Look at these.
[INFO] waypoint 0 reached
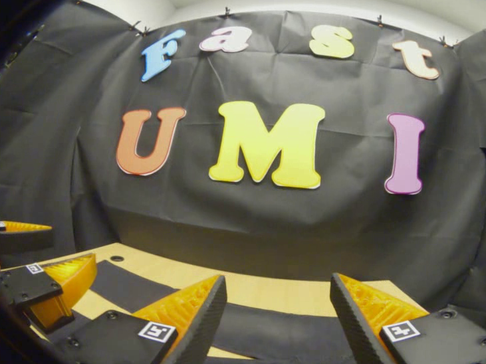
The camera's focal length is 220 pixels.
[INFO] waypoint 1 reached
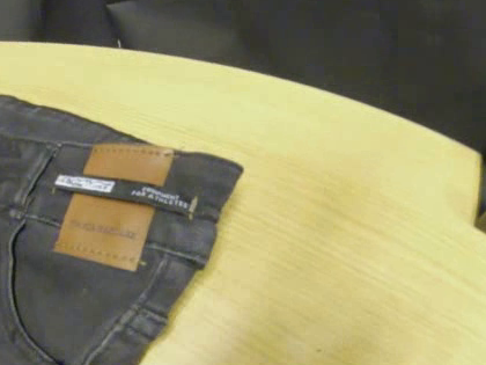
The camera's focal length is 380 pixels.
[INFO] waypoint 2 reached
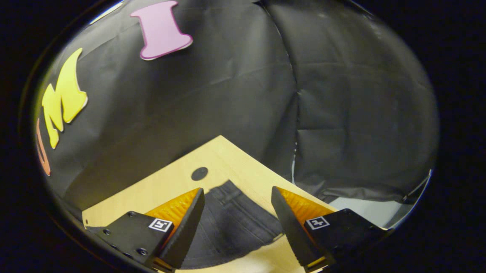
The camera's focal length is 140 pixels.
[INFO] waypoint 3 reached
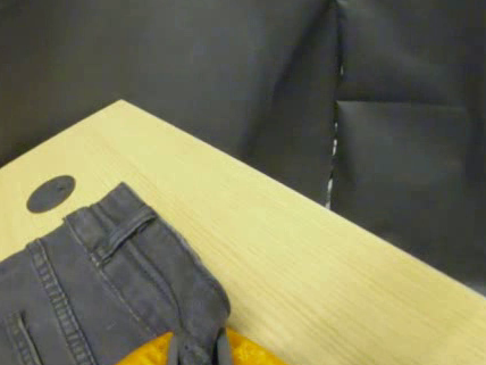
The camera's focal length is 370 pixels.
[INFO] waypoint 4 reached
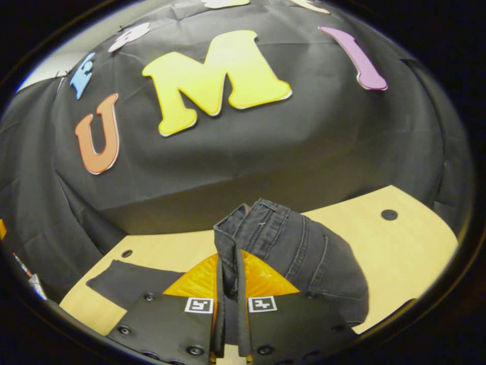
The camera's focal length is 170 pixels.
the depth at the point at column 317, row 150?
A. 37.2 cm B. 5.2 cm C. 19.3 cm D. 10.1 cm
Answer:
A.
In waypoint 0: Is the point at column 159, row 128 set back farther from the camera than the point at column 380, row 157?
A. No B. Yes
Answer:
B.
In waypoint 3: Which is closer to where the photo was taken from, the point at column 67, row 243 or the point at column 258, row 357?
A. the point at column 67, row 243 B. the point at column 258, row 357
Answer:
B.
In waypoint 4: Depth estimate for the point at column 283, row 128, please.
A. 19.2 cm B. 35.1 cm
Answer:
B.
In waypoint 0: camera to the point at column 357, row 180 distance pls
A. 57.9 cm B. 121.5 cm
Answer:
A.
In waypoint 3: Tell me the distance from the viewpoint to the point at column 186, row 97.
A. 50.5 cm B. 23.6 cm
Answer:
A.
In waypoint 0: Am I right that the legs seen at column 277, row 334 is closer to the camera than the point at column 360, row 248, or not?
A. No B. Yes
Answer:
B.
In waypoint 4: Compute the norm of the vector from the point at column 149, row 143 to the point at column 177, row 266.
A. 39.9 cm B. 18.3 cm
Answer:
A.
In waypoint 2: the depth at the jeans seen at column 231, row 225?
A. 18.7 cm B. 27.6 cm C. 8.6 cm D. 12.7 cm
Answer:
A.
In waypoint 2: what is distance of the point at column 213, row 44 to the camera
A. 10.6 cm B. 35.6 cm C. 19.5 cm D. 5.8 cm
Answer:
B.
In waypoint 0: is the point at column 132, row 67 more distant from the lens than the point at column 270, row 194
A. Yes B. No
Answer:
A.
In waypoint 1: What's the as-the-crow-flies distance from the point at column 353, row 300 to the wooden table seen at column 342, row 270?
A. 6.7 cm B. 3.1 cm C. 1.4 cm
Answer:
C.
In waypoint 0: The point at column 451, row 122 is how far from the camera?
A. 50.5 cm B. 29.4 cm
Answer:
A.
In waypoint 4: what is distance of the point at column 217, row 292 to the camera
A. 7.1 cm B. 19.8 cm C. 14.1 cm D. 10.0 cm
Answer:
A.
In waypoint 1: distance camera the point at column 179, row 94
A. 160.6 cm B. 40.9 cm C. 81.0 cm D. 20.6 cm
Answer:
D.
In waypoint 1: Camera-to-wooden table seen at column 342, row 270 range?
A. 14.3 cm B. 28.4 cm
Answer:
A.
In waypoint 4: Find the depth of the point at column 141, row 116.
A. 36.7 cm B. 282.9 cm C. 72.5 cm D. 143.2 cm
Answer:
A.
